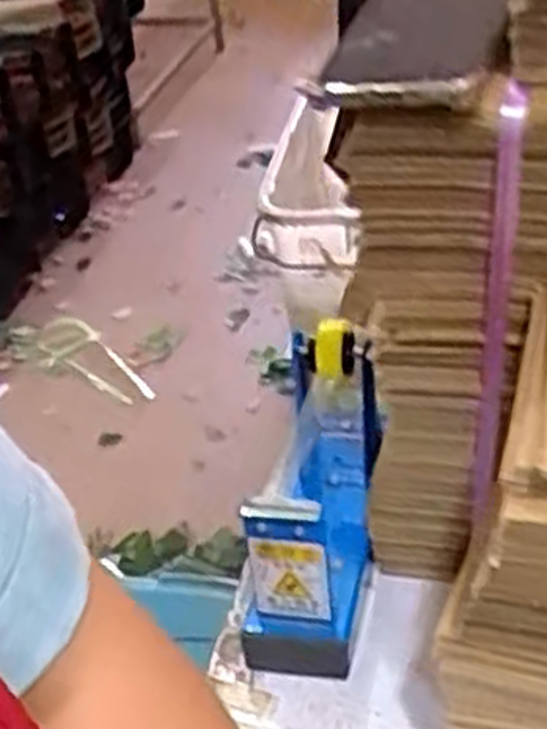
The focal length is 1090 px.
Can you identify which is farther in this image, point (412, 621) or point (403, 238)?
point (412, 621)

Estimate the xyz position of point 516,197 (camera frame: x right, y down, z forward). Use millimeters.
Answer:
(109, -74, 494)

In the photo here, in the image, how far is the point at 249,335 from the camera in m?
2.547

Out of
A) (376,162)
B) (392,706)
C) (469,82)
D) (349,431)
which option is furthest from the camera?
(349,431)

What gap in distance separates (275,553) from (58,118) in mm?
2358

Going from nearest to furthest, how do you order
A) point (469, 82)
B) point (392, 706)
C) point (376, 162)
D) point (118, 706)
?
point (118, 706), point (469, 82), point (376, 162), point (392, 706)

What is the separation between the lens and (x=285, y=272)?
2363mm

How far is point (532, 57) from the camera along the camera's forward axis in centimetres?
47.2

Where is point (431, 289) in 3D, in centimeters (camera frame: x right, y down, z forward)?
(7.7, -3.6, 53.4)

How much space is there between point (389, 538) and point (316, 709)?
4.51 inches

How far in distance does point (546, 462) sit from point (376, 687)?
9.23 inches

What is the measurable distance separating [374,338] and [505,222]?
0.094 m

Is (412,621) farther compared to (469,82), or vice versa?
(412,621)

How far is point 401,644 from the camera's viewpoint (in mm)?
603

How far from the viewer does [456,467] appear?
58.9cm

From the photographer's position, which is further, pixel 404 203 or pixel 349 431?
pixel 349 431

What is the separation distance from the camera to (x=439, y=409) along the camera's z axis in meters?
0.573

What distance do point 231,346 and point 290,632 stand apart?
1978 mm

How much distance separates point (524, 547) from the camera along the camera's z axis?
0.407 metres

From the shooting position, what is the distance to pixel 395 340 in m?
0.549

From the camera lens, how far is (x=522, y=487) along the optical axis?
0.408 meters

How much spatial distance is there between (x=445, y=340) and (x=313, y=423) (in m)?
0.195

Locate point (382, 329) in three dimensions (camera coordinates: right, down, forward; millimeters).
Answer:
(55, -17, 554)
